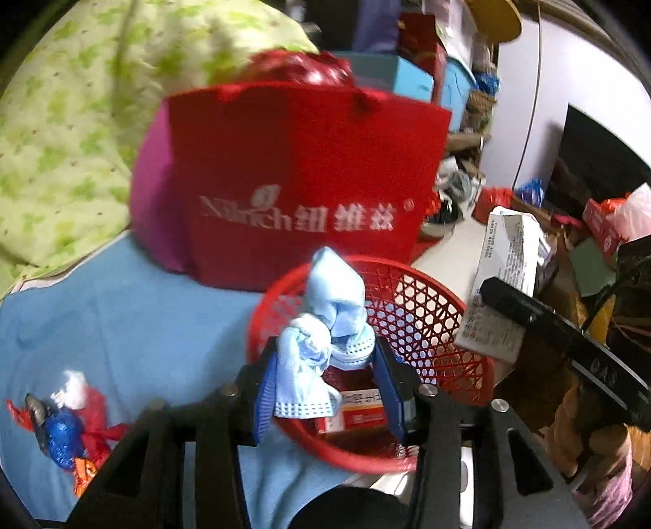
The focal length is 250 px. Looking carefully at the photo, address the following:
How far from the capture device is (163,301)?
15.23 inches

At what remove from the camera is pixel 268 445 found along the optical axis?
0.236 metres

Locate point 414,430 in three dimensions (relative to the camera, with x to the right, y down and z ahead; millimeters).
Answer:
(29, 48, 65)

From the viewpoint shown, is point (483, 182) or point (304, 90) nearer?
point (304, 90)

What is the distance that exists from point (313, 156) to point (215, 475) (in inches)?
9.55

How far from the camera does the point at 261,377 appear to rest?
0.084m

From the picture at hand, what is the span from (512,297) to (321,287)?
0.384 feet

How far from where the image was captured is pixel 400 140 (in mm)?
218

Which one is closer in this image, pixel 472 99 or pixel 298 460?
pixel 298 460

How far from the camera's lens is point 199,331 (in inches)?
13.83

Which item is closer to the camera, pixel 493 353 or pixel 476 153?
pixel 493 353

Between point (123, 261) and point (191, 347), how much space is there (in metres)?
0.360

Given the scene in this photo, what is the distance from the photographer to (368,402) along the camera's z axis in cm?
25.0

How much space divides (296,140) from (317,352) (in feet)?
0.618

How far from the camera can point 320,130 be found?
0.199 metres

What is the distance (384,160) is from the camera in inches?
9.20

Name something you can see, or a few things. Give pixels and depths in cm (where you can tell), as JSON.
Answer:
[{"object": "magenta pillow", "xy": [151, 204], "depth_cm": 36.6}, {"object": "red mesh basket", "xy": [431, 309]}, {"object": "red paper bag", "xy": [301, 163], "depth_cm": 22.4}, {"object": "green-patterned quilt", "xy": [61, 143]}, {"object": "crumpled light blue face mask", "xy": [326, 326], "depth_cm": 11.4}, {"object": "blue blanket", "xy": [122, 326], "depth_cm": 33.3}]

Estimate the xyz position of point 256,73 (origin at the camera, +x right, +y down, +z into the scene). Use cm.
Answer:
(-11.9, -36.0, 31.6)
